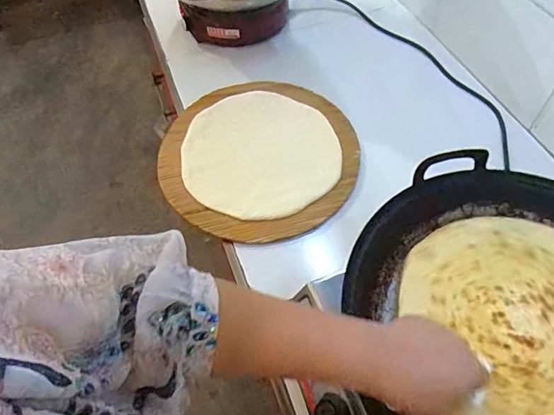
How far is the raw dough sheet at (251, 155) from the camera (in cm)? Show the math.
Endpoints: (180, 155), (342, 155)
Physical size ~ 29.4 cm
Apparent size = 342 - 180 = 162 px
Focal length ~ 460 px
Distance = focal length * physical size / apparent size = 460 * 29.4 / 162 = 83.5 cm
